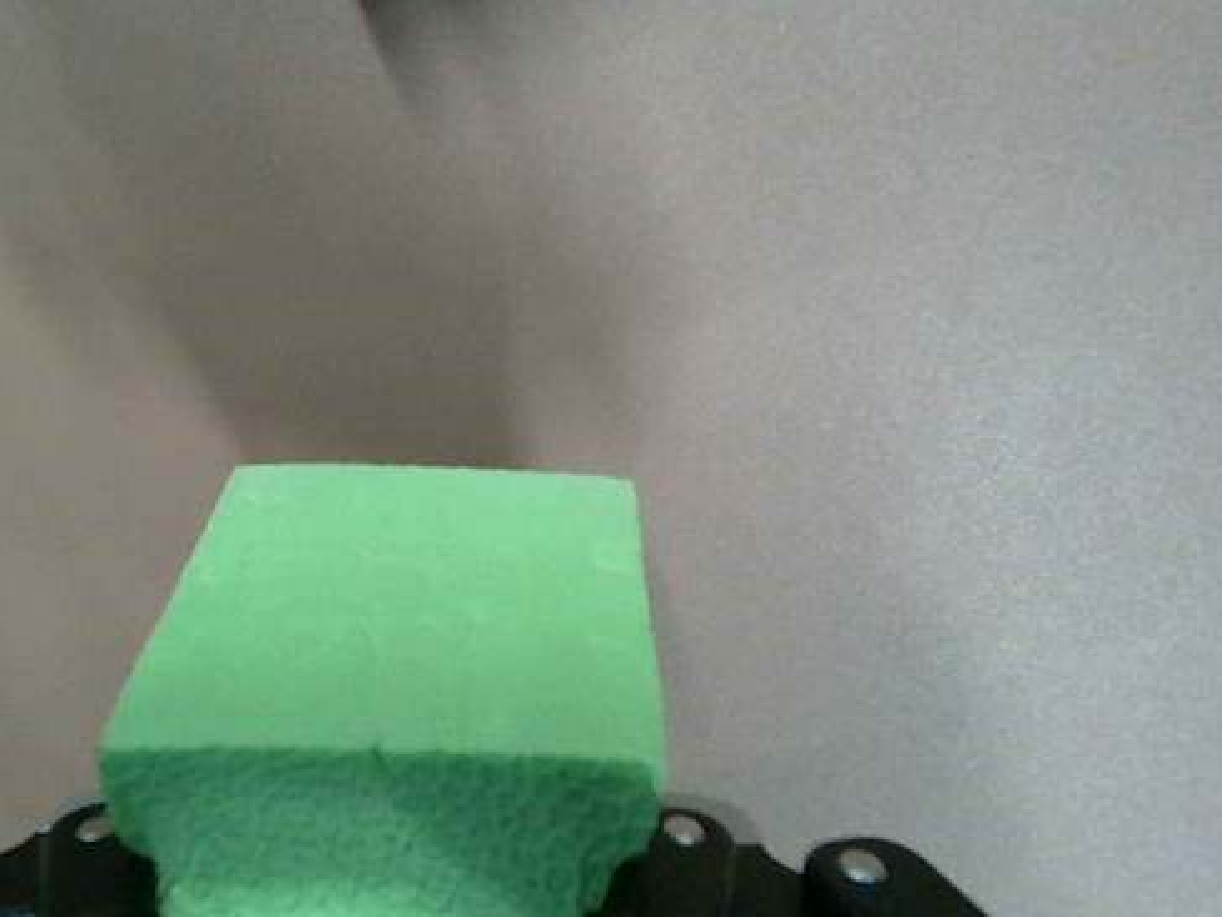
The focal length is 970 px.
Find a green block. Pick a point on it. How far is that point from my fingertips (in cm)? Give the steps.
Where the fingertips would meet: pixel (422, 773), depth ≈ 16.4 cm
Green block: pixel (384, 747), depth ≈ 9.9 cm
Forward = object depth − fingertip depth = 9.9 − 16.4 = -6.5 cm
Right of the fingertips ≈ 0.0 cm
Down from the fingertips ≈ -2.7 cm
Distance = √(forward² + right² + down²) = √((-6.5)² + 0.0² + (-2.7)²) = 7.0 cm
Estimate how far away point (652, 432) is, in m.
0.204
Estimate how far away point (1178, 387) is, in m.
0.180
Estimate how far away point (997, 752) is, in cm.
20.9
